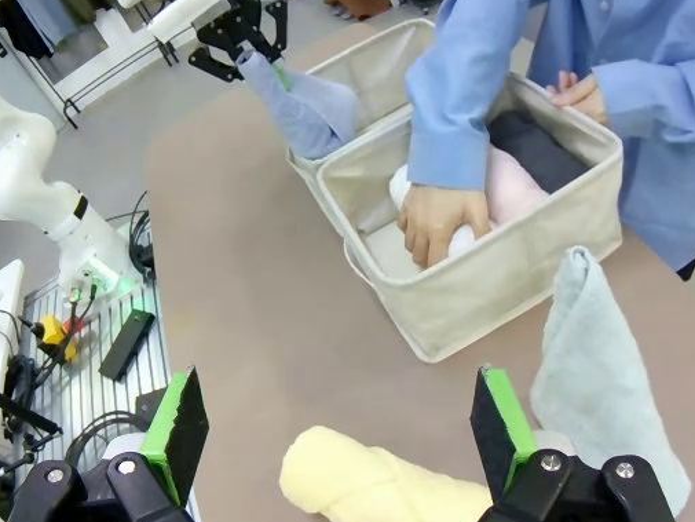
[request] Tell me the distance from the viewpoint to the yellow towel seen at x=369, y=491.
a: 39.0 centimetres
b: 26.5 centimetres
[reply] a
[request] How far off is point x=694, y=504 from whoever took this picture?
a: 71.0 centimetres
b: 33.8 centimetres
[reply] b
[request] Which one is deeper in the image, point x=277, y=343 or point x=588, y=306?
a: point x=588, y=306
b: point x=277, y=343
[reply] b
[request] Estimate the camera's range to point x=555, y=237.
a: 21.5 centimetres
b: 45.6 centimetres
c: 10.1 centimetres
[reply] b
[request] What's the range from the camera to point x=527, y=84?
a: 53.9 centimetres
b: 111.7 centimetres
c: 77.6 centimetres
[reply] a
